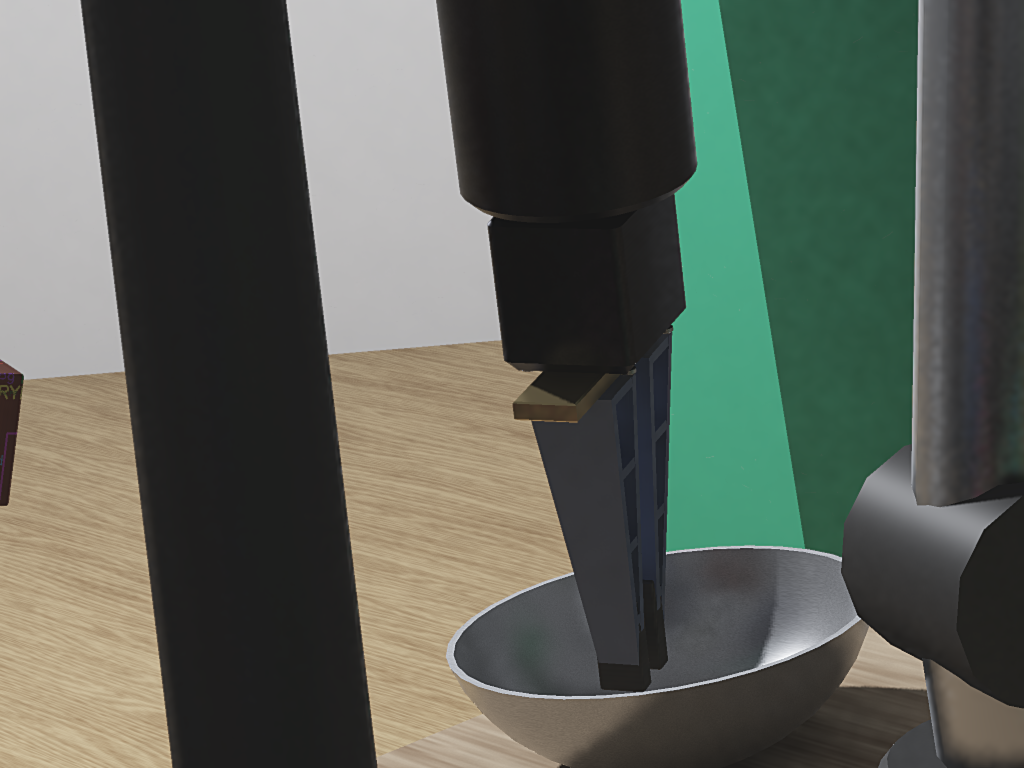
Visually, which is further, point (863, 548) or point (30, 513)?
point (30, 513)

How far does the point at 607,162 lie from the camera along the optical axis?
113.5cm

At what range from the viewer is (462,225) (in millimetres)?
4829

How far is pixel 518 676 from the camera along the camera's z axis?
1.581 m

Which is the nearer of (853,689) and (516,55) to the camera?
(516,55)

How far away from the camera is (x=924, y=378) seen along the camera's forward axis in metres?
1.350

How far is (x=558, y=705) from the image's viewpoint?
147.1 cm

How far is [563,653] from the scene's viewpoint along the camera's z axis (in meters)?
1.601

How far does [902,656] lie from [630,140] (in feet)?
1.705

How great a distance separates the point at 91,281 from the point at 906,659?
11.459 feet

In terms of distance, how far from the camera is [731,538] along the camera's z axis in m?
3.207

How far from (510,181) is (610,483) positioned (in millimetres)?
103

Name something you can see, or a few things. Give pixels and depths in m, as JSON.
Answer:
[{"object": "bowl", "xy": [705, 641], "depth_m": 1.607}]

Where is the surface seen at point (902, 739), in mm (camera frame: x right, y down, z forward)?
(142, 129, 1416)

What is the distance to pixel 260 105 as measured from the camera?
2.726ft

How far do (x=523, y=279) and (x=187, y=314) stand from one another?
0.345 m

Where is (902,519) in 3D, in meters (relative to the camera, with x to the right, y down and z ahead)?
(0.137, 0.047, 1.366)
